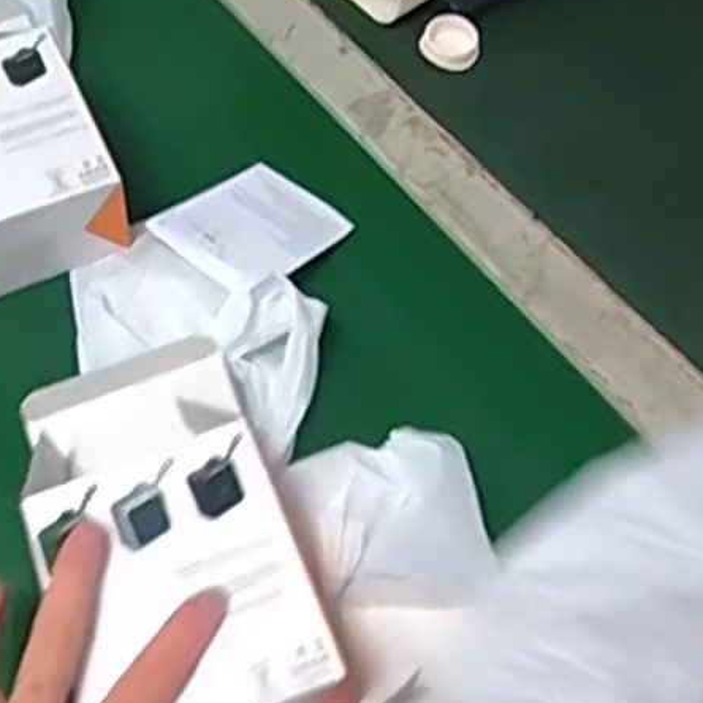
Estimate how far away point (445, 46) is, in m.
0.649
